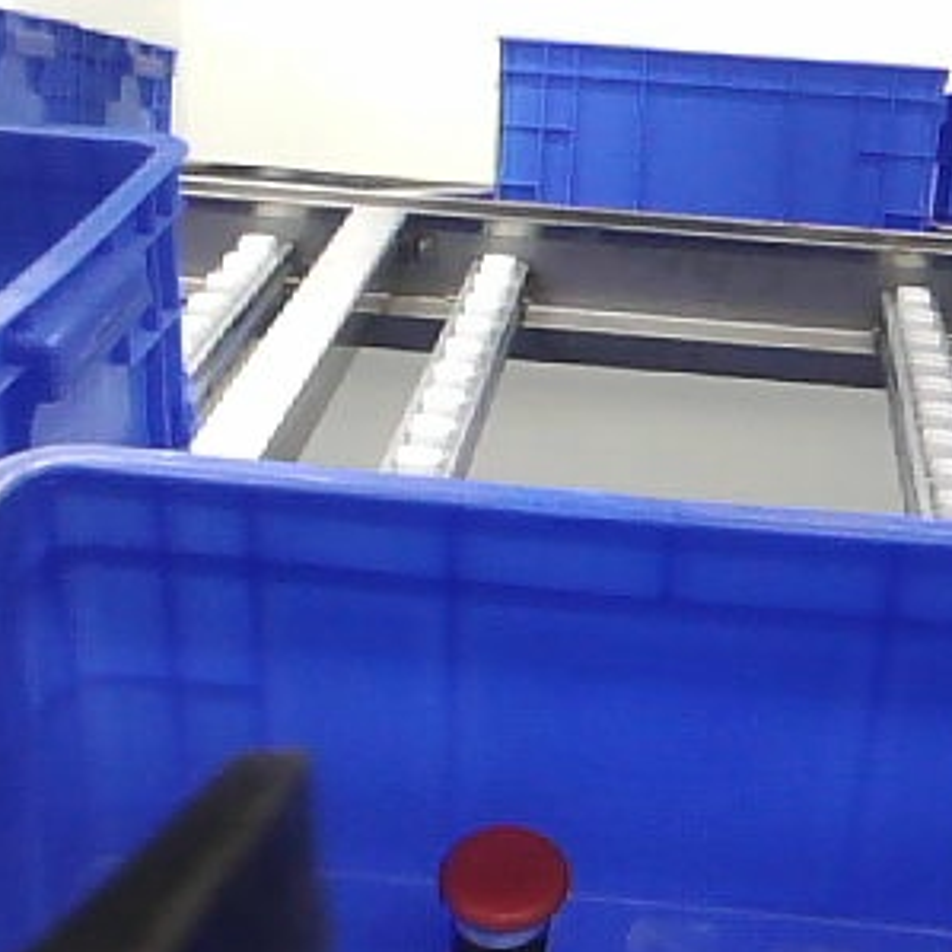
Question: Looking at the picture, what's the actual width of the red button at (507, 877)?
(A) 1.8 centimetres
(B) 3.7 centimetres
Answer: (B)

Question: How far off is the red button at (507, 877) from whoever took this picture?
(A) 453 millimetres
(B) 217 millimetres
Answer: (A)

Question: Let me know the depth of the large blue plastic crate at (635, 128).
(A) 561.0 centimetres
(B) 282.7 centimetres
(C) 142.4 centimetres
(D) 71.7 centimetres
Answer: (C)

